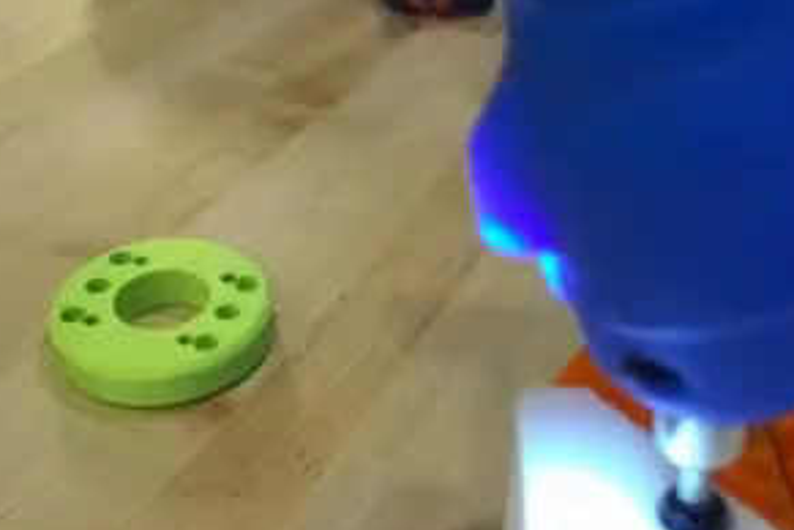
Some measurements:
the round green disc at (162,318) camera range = 42 cm.
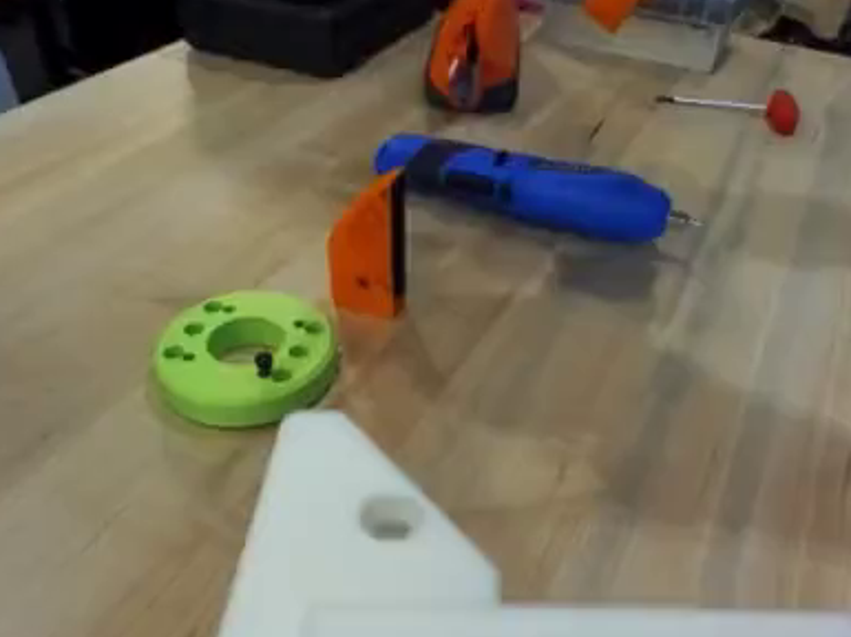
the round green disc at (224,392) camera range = 38 cm.
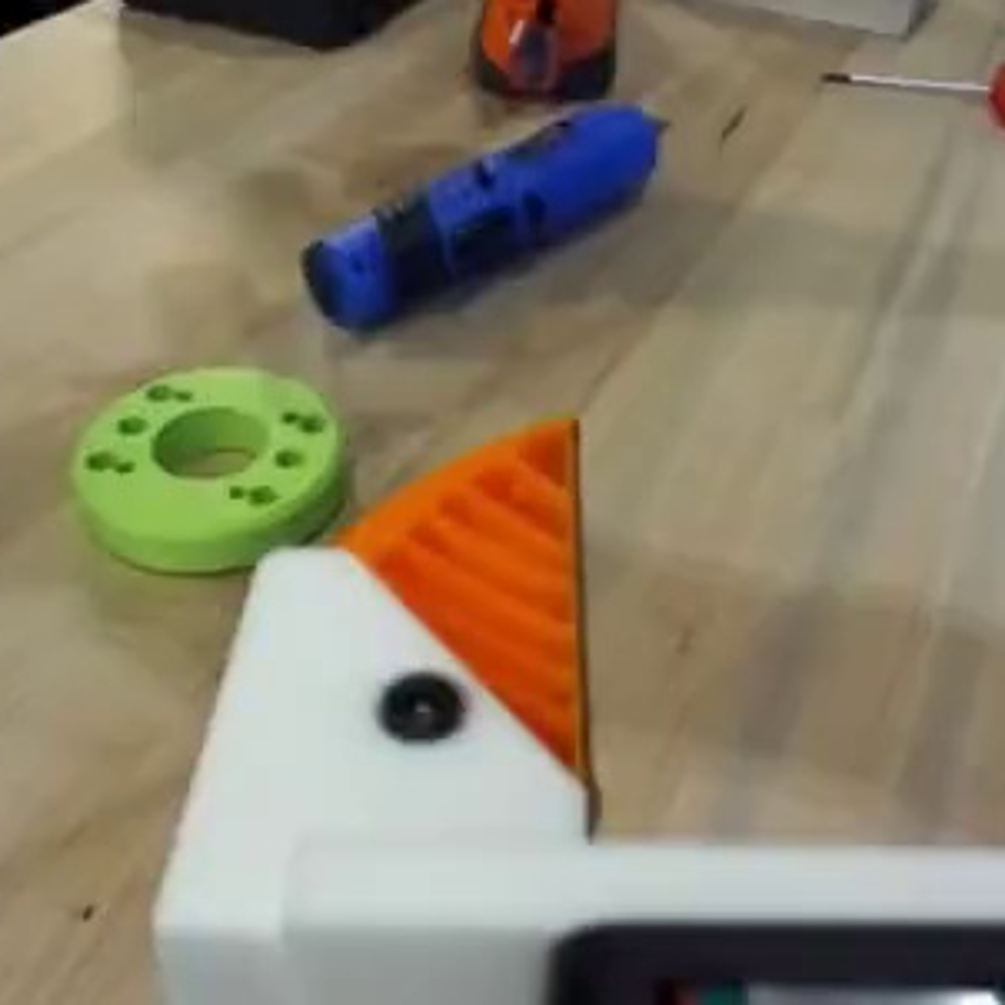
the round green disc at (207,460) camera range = 42 cm.
